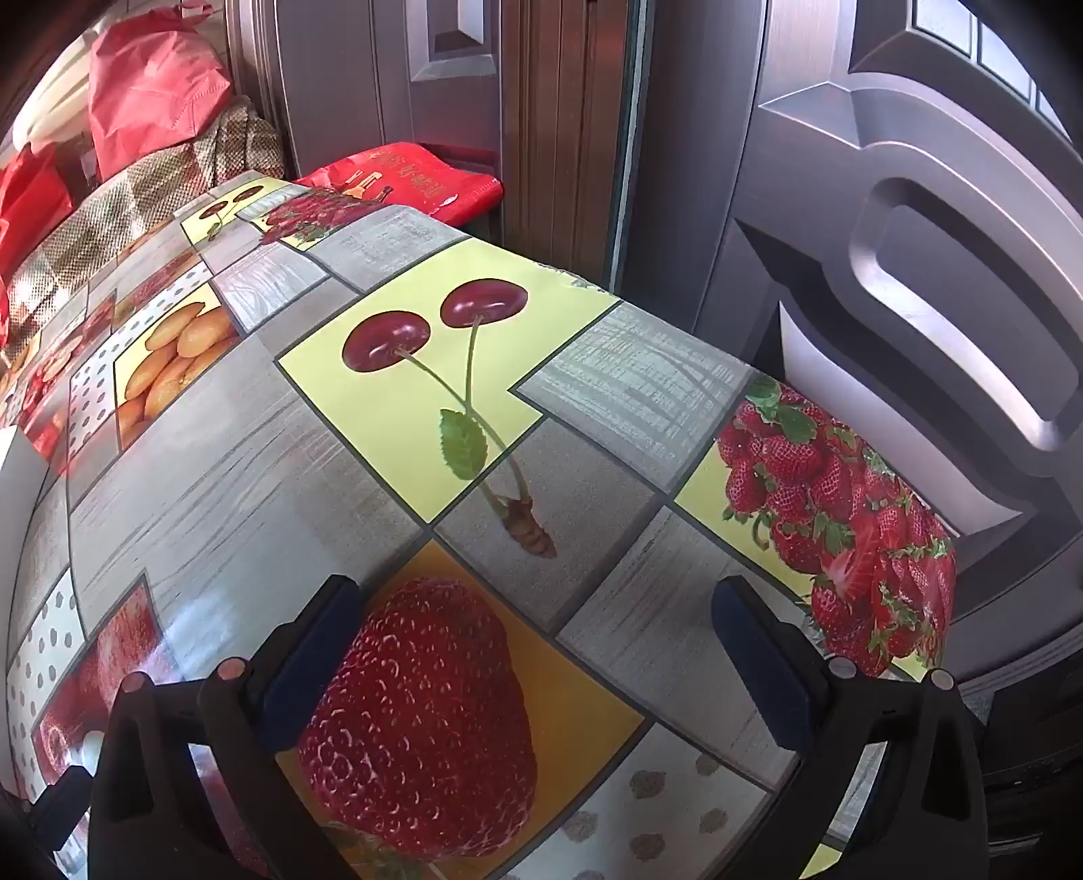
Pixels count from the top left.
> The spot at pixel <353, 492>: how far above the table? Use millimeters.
The spot at pixel <353, 492> is 0 millimeters above the table.
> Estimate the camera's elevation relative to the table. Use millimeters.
The lens's height over the table is 114 millimeters.
